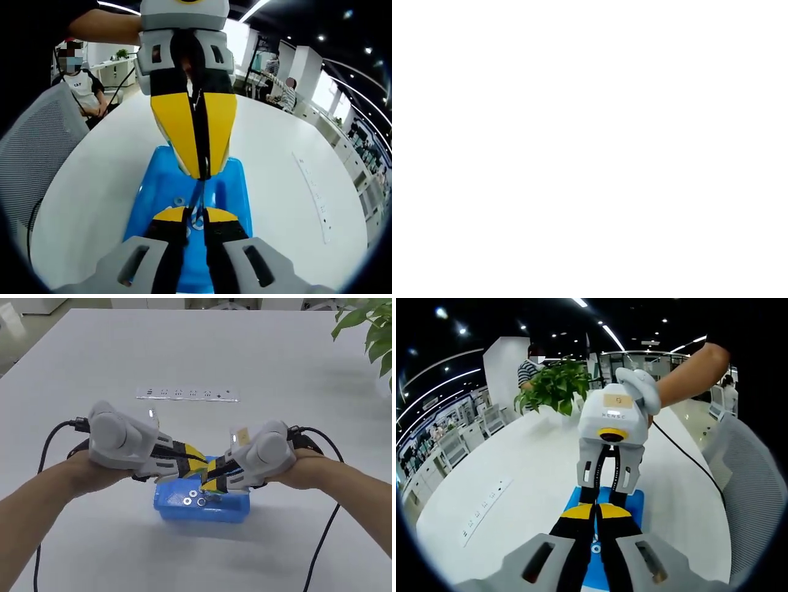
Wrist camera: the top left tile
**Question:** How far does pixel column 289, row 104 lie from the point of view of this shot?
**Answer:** 60.0 inches.

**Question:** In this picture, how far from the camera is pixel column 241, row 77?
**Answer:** 66.8 inches.

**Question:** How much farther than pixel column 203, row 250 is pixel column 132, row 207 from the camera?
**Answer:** 1.1 inches.

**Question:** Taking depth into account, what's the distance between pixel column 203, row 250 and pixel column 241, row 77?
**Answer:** 83.4 inches.

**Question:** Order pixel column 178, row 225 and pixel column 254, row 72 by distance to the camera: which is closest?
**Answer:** Pixel column 178, row 225.

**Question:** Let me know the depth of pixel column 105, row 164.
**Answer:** 7.4 inches.

